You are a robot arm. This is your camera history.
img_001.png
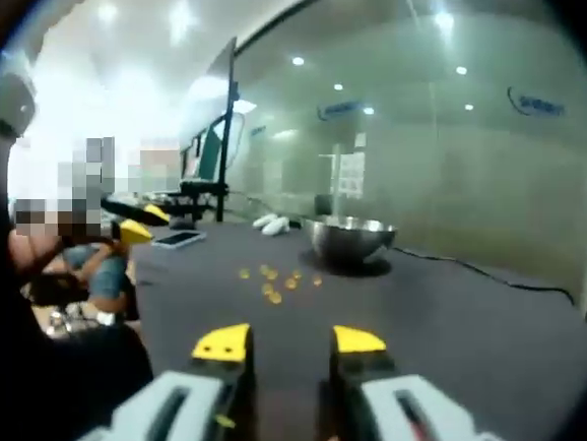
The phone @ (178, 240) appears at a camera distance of 0.486 meters.
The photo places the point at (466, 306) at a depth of 0.240 meters.
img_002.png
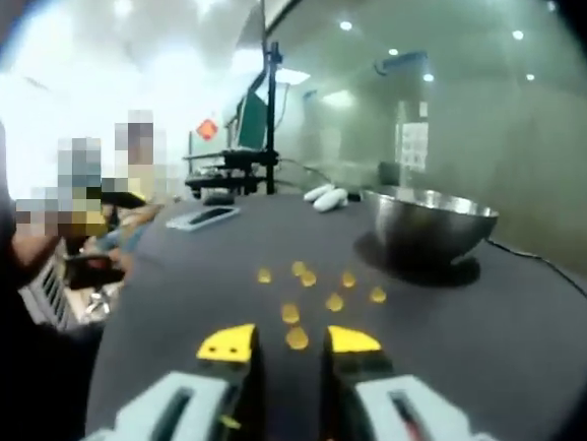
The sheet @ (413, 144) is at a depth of 0.586 meters.
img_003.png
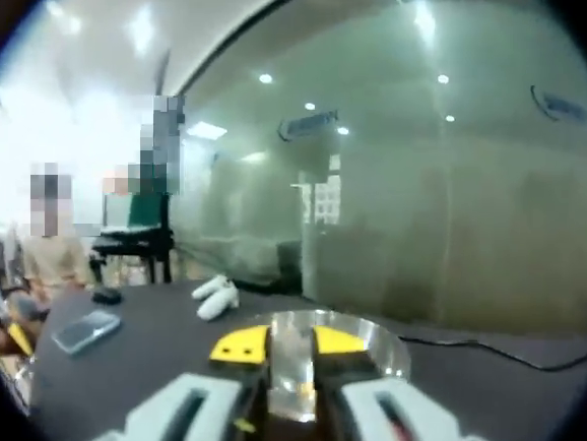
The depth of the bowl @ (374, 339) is 0.222 meters.
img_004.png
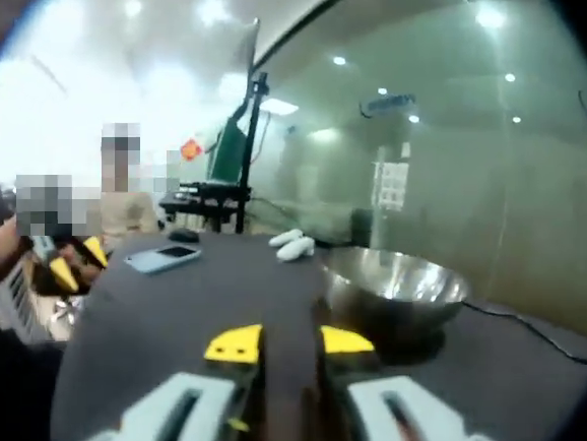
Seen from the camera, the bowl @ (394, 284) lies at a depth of 0.294 meters.
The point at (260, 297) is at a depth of 0.314 meters.
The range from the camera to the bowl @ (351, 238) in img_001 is 0.345 meters.
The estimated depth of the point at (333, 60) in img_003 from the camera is 0.549 meters.
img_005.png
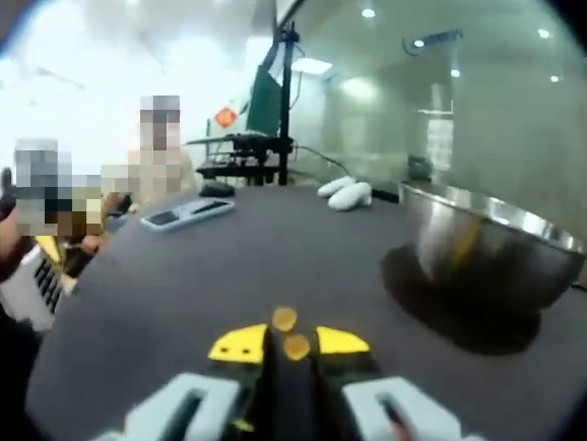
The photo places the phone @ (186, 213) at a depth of 0.323 meters.
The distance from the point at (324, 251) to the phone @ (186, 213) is 0.233 meters.
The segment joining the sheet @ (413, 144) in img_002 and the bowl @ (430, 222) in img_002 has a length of 0.548 meters.
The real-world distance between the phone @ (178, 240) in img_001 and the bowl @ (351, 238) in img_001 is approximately 0.414 meters.
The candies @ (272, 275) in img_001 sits 0.356 meters from the camera.
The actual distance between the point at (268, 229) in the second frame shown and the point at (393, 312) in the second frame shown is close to 0.271 meters.
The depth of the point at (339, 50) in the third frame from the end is 0.530 meters.
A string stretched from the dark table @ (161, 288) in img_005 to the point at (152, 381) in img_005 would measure 0.094 meters.
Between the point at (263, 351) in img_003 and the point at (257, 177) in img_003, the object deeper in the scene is the point at (257, 177) in img_003.
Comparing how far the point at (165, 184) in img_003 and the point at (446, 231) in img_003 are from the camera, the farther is the point at (165, 184) in img_003.
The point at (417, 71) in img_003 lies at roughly 0.377 meters from the camera.
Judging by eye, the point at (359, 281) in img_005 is 0.183 meters from the camera.
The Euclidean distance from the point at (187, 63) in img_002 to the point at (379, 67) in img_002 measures 2.847 meters.
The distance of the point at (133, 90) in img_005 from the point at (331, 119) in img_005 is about 3.061 meters.
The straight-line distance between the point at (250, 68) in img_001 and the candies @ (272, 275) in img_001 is 1.710 meters.
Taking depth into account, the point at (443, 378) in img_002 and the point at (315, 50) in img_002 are 1.383 meters apart.
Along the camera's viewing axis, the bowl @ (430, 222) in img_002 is 0.174 meters out.
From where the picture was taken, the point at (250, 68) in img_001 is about 1.390 meters away.
